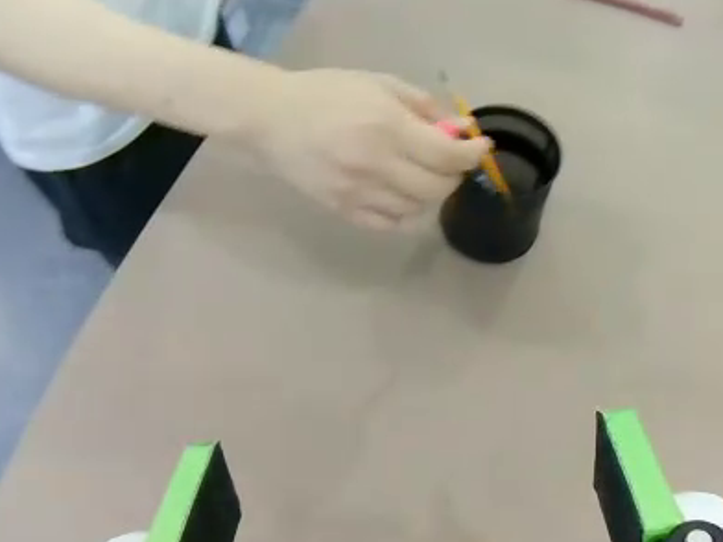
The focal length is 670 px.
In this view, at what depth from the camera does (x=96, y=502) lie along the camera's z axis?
1.515ft

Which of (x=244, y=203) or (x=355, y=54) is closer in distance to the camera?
(x=244, y=203)

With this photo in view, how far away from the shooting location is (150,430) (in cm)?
48.4

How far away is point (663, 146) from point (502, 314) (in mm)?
232

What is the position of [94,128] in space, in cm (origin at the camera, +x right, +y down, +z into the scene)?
(-27.3, -14.3, 63.6)

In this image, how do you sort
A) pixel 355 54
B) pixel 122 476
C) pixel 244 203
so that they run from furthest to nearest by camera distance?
pixel 355 54 → pixel 244 203 → pixel 122 476

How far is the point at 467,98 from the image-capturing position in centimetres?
59.9

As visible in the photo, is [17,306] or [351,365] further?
[17,306]

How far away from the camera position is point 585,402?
0.473m

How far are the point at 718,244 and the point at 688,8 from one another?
0.303 meters

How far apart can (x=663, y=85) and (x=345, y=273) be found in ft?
1.202

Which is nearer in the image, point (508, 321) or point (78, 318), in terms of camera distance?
point (508, 321)

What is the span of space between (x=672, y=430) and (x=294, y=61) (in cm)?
47.4

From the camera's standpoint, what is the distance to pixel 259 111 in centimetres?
38.7

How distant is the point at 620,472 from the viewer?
0.115 meters

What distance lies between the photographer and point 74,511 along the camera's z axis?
459mm

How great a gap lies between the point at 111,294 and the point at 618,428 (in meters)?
0.485

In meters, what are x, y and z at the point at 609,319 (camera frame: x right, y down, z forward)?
(0.194, 0.039, 0.499)

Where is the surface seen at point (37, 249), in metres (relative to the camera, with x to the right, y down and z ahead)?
(-0.879, -0.053, 1.675)

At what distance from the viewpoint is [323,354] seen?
0.503 m

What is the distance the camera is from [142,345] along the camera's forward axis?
514mm

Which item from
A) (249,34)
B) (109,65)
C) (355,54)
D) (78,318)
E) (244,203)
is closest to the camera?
(109,65)

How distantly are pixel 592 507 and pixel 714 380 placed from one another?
14.3 centimetres
